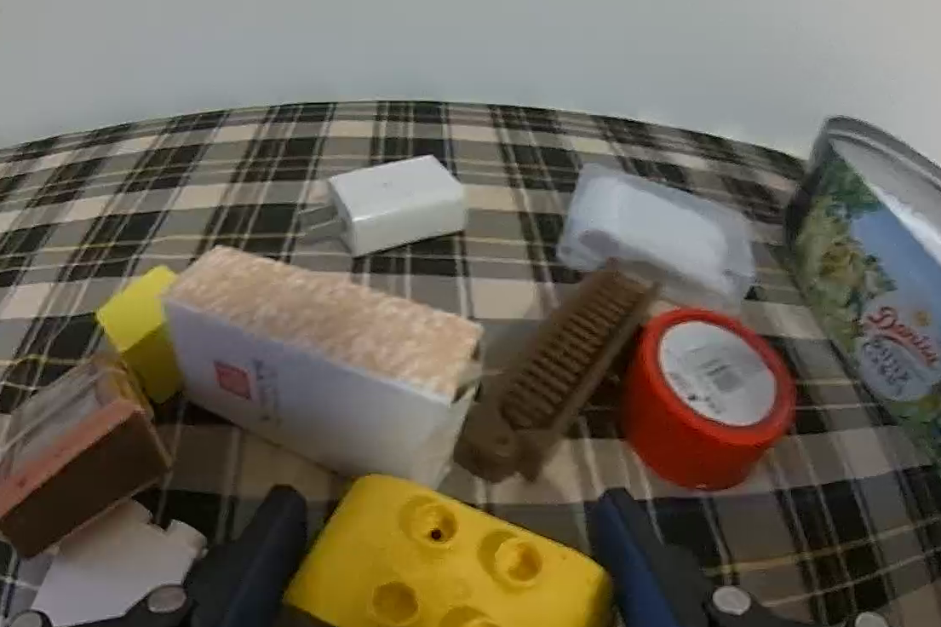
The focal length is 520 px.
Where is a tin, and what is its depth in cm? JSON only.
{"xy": [879, 301], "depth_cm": 16.0}
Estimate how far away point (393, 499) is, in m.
0.10
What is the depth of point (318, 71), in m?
0.29
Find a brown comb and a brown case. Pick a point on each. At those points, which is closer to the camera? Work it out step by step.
Brown comb: at (559, 378), depth ≈ 14.8 cm
Brown case: at (74, 463), depth ≈ 8.0 cm
Comparison: 8.0 < 14.8
Closer to the camera: brown case
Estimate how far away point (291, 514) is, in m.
0.10
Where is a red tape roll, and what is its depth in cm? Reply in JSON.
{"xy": [708, 399], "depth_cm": 13.3}
